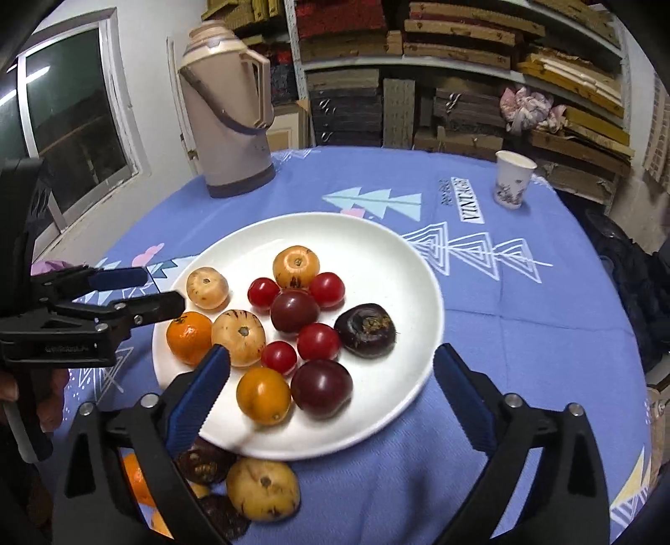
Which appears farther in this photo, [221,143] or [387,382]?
[221,143]

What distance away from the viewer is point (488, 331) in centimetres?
19.7

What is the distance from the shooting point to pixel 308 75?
3.511 feet

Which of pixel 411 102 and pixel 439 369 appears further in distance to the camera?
pixel 411 102

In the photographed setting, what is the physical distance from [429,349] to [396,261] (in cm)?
10.3

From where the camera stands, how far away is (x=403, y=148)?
1223 mm

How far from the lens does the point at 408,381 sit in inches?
6.07

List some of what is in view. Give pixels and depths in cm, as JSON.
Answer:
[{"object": "mandarin", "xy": [189, 338], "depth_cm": 17.7}, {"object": "paper cup", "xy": [512, 180], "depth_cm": 31.3}, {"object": "pale fruits", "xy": [239, 338], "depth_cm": 17.8}, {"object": "tablecloth", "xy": [524, 336], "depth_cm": 18.4}, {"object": "plate", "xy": [402, 252], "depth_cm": 24.0}, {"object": "thermos", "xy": [228, 113], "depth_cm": 35.3}]

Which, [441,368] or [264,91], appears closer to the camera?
[441,368]

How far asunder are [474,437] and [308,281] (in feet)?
0.599

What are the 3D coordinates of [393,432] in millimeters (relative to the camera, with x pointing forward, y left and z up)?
(151, -43, -108)

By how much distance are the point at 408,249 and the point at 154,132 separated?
5.006 ft

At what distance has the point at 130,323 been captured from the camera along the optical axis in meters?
0.107

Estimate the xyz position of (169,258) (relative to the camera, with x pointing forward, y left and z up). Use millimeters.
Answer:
(340, 249, 28)

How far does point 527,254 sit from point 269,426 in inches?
13.45

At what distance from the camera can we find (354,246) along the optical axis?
0.278 metres

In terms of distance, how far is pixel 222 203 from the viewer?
456mm

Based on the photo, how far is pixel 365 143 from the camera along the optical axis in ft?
4.162
